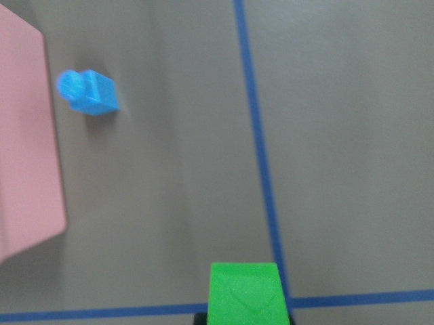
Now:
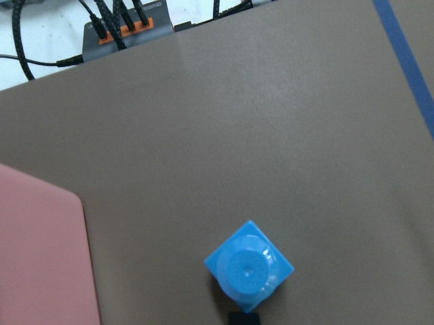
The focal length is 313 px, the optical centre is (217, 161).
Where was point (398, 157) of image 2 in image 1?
[206, 20]
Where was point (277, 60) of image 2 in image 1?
out of view
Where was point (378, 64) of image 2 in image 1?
out of view
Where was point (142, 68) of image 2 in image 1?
out of view
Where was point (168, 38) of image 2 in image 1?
out of view
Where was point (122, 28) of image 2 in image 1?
out of view
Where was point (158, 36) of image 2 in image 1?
out of view
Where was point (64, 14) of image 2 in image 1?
out of view
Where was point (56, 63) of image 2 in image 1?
out of view
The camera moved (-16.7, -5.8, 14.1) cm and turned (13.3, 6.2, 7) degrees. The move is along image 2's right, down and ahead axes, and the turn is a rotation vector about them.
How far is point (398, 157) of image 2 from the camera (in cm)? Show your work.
Same point in image 1: (206, 20)
Lens distortion: small
Without the rotation = (206, 20) rotated by (-13.3, -6.2, -7) degrees = (162, 103)
Shift in x = 162 - 398 = -236 px
Pixels from centre = 162 - 217 = -55 px
Depth = (focal length * move right - pixels from centre * move ahead) / shift = (313 * (-16.7) - (-55) * 14.1) / (-236) = (-5227.1 - (-775.5)) / (-236) = -4451.6 / (-236) = 18.9 cm
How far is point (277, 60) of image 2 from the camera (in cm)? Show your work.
Same point in image 1: out of view, so can't triangulate
Depth ≈ 21.2 cm
